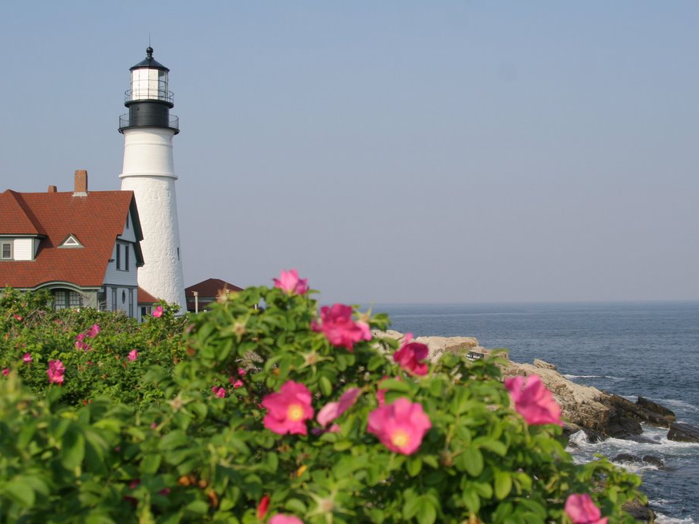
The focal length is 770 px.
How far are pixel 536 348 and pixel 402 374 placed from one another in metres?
69.3

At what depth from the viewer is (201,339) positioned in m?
3.86

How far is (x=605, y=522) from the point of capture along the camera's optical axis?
3.27 m

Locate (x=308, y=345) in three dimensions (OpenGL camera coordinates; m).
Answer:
(-0.20, -0.41, -3.75)

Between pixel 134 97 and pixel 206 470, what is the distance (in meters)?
36.1

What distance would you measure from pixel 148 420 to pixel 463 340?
37.4 m

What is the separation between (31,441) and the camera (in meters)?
2.78

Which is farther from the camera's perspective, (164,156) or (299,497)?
(164,156)

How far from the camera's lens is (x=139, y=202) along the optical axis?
3611 cm

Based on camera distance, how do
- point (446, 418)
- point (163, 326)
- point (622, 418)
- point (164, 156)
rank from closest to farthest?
point (446, 418), point (163, 326), point (622, 418), point (164, 156)

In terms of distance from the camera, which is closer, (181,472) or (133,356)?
(181,472)

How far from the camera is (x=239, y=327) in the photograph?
12.3ft

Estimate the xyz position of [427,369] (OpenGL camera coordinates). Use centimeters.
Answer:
(39, -54, -384)

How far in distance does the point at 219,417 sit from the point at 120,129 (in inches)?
1380

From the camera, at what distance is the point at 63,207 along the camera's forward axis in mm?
33782

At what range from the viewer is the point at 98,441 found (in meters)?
2.82

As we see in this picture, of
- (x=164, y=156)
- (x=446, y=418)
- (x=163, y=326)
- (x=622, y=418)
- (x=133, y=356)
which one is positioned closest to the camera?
(x=446, y=418)

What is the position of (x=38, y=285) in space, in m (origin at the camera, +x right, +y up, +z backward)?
(-12.17, -0.90, -30.32)

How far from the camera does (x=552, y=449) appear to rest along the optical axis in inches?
128

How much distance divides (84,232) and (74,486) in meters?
31.3

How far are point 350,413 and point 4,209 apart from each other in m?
32.7

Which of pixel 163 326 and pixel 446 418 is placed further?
pixel 163 326

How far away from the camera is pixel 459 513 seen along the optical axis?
10.7ft
